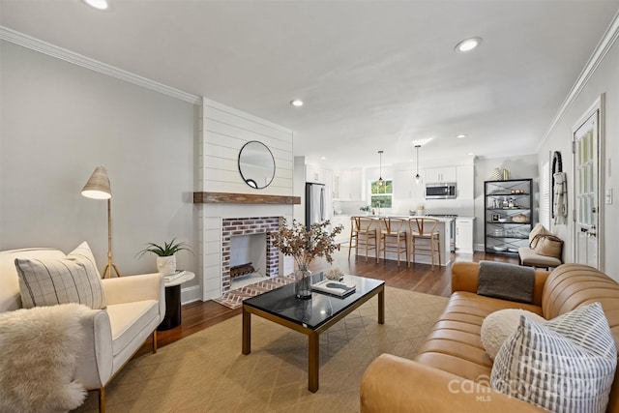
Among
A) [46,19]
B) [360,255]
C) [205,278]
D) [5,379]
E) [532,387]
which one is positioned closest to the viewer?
[532,387]

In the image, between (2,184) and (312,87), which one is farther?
(312,87)

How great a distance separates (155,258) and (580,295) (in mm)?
3507

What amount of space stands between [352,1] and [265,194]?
2.78 meters

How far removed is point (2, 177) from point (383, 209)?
7874mm

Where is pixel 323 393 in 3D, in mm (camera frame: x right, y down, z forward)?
(90, 1204, 1691)

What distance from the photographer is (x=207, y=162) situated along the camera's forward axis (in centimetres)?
329

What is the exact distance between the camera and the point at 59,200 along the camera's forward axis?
2.29 metres

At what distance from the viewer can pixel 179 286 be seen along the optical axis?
2650 mm

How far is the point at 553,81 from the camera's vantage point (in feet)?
9.00

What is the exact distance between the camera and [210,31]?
199cm

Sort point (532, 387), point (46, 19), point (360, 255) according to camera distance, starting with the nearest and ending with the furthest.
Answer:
point (532, 387), point (46, 19), point (360, 255)

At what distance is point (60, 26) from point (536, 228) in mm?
6410

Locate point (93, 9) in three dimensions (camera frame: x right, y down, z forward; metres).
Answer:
(-1.48, -1.35, 1.79)

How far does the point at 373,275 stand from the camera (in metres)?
4.48

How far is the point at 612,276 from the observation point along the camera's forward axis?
2037mm

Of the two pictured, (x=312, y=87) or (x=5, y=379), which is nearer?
(x=5, y=379)

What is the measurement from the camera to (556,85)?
2.83 m

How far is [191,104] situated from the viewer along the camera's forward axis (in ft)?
10.7

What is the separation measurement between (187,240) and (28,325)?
1.91 m

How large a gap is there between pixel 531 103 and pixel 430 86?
156cm

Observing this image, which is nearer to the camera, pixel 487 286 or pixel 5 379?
pixel 5 379

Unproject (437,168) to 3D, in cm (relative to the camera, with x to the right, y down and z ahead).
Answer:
(345, -102, 706)
